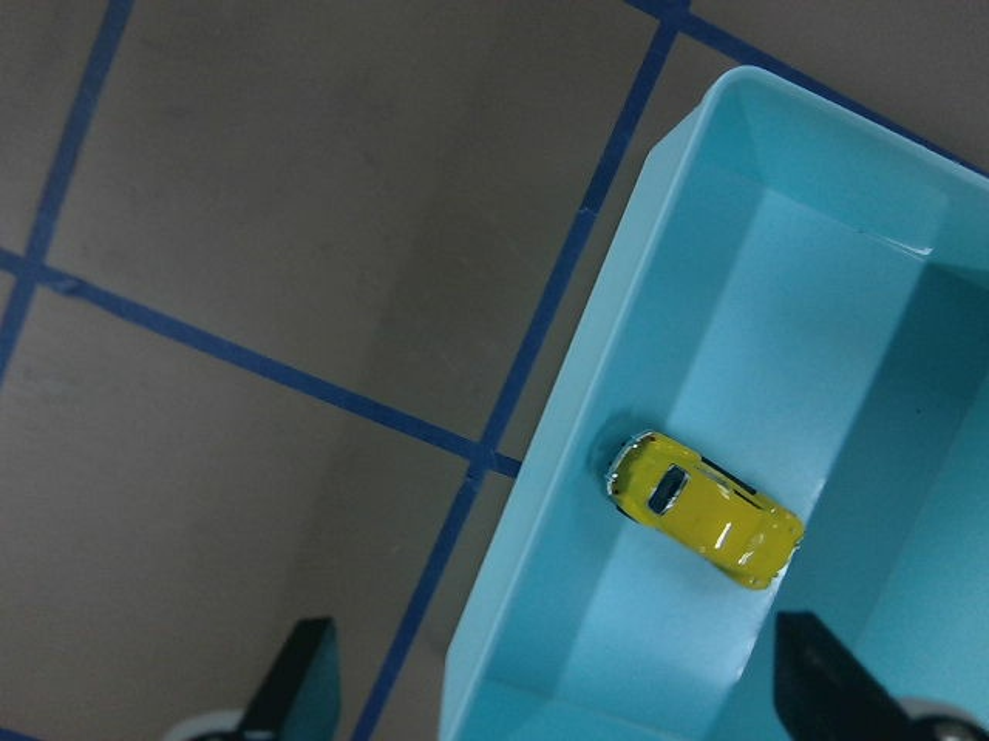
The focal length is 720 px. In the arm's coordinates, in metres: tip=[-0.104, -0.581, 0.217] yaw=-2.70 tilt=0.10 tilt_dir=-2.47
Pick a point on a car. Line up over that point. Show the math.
Car: pixel (665, 485)
Going straight down, the gripper lands at: (480, 444)
Offset right in the image ≈ 0.089 m
Offset up in the image ≈ -0.018 m
Image right, in the arm's axes = (cos(yaw), sin(yaw)) = (cos(-2.70), sin(-2.70)) = (-0.904, -0.427)
Image up, in the arm's axes = (-sin(yaw), cos(yaw)) = (0.427, -0.904)
Move = offset right × image right + offset up × image up = 0.089 × (-0.904, -0.427) + (-0.018) × (0.427, -0.904) = (-0.088, -0.022) m
New position = tip + move = (-0.104, -0.581) + (-0.088, -0.022) = (-0.192, -0.603) m
Length of the move = √((-0.088)² + (-0.022)²) = 0.091 m
Lined up before the move (within 0.02 m)? 0.091 ≥ 0.02, so no
